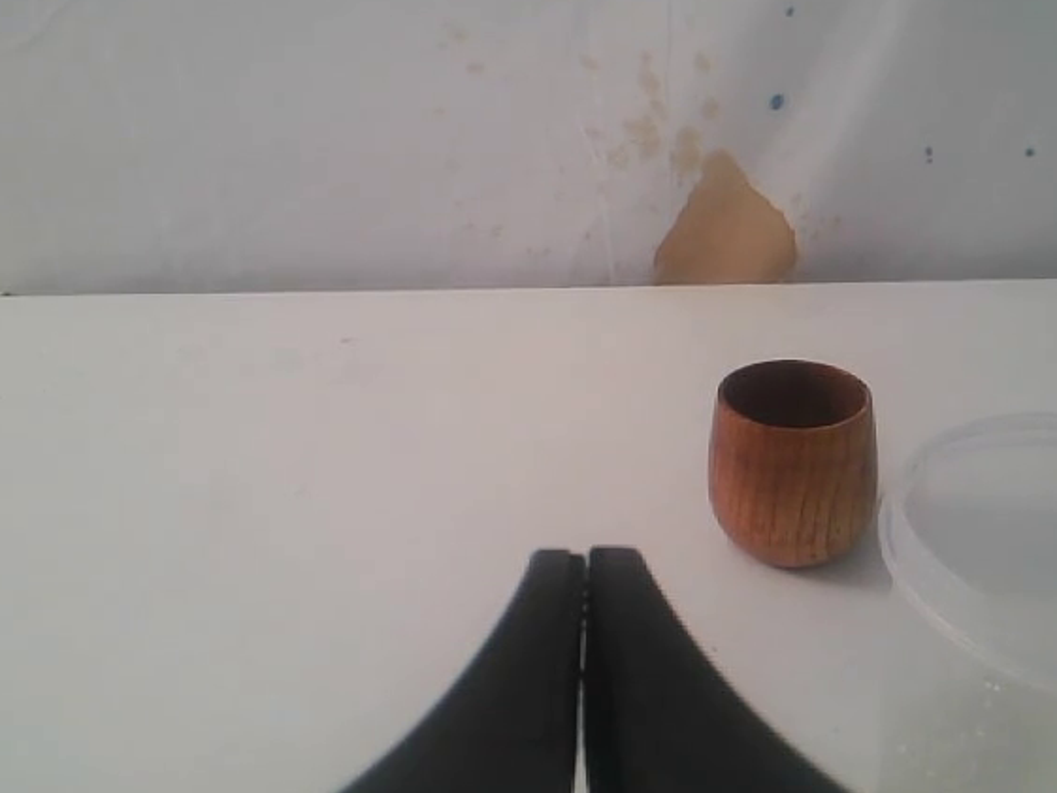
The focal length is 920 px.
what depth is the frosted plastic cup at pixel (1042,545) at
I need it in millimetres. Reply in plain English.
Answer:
Relative to the camera, the frosted plastic cup at pixel (1042,545) sits at a depth of 416 mm.
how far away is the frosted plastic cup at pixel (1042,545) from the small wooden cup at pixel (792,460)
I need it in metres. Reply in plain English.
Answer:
The actual distance between the small wooden cup at pixel (792,460) and the frosted plastic cup at pixel (1042,545) is close to 0.131 m.
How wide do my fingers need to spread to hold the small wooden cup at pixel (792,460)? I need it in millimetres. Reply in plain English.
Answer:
Edge to edge, the small wooden cup at pixel (792,460) spans 71 mm.
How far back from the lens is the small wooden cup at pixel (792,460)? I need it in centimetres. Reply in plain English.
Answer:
Relative to the camera, the small wooden cup at pixel (792,460) sits at a depth of 38.1 cm.
